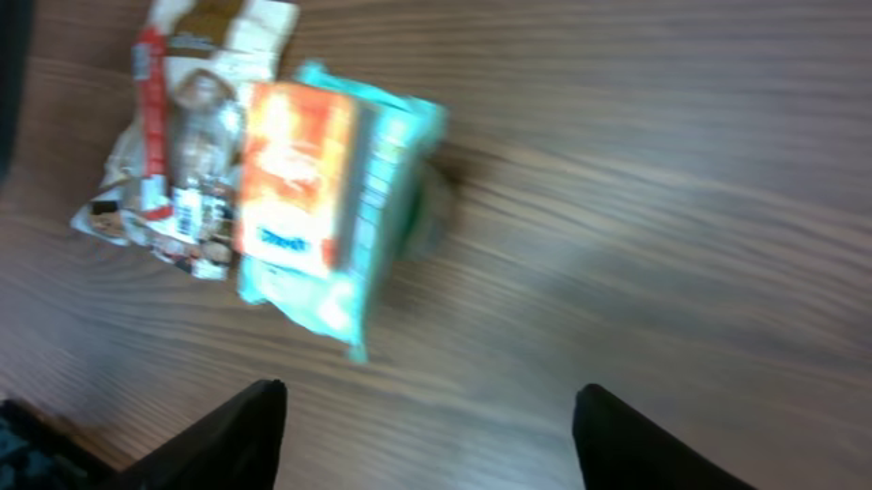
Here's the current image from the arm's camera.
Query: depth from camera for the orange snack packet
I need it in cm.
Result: 18.3 cm
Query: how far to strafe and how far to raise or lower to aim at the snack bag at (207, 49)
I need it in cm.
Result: left by 17.9 cm, up by 6.7 cm
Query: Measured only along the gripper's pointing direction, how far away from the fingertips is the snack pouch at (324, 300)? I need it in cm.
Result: 11.0 cm
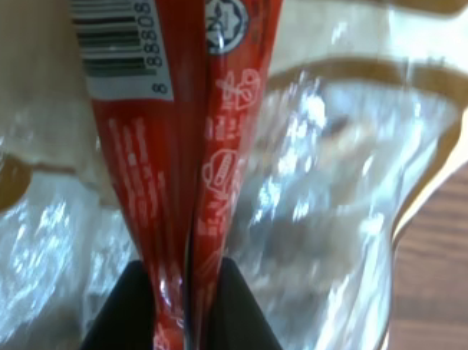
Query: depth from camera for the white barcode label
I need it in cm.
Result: 7.5 cm
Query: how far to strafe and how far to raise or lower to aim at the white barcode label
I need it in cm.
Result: left by 0.9 cm, up by 5.5 cm
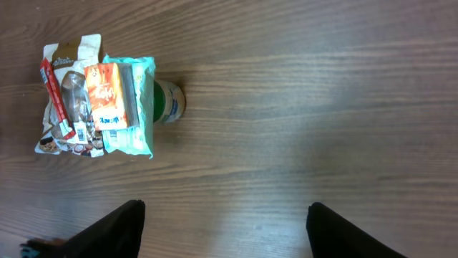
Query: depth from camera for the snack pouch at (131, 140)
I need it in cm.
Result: 29.6 cm
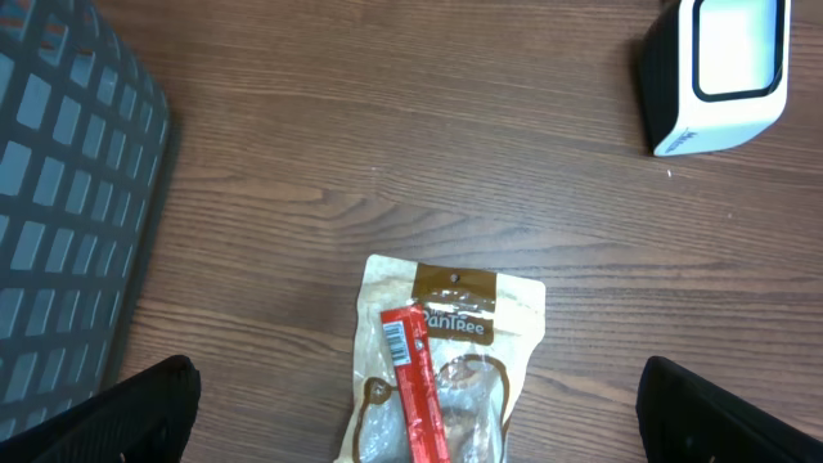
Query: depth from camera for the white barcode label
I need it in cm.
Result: 32.7 cm
